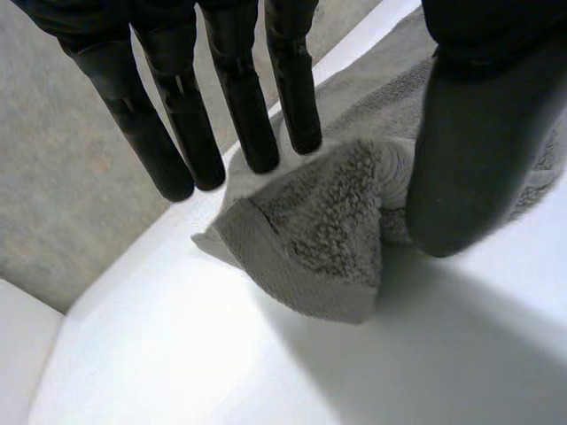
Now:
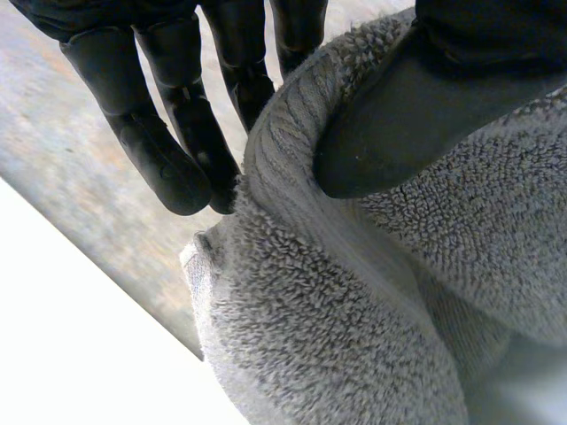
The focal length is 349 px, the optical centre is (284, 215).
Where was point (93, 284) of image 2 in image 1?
out of view
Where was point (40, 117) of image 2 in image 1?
out of view
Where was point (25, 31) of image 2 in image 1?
out of view
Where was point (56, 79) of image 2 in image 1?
out of view
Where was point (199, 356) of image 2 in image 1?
[62, 310]
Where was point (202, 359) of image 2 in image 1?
[66, 314]
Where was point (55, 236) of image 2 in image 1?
out of view
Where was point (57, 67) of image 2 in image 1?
out of view
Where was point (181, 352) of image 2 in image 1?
[35, 309]
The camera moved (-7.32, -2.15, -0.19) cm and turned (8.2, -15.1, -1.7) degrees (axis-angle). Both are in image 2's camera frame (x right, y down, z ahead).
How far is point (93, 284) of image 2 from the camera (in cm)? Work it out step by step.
Same point in image 1: out of view, so can't triangulate
Estimated depth ≈ 62.7 cm
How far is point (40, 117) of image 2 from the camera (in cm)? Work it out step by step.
Same point in image 1: out of view, so can't triangulate
Estimated depth ≈ 60.8 cm
